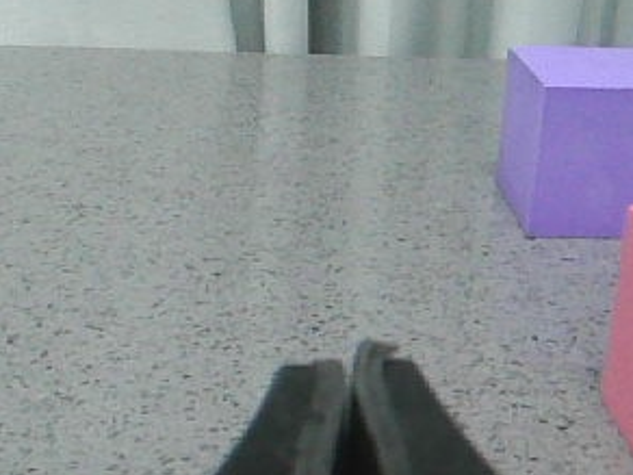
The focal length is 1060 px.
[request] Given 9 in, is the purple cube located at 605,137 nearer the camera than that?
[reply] Nope.
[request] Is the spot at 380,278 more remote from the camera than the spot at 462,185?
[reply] Nope.
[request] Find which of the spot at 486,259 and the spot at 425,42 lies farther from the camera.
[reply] spot at 425,42
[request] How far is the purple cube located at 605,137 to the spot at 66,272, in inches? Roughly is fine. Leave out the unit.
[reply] 8
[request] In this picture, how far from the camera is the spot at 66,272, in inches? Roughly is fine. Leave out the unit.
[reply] 14
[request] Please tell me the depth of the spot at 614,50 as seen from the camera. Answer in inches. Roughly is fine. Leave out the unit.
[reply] 17
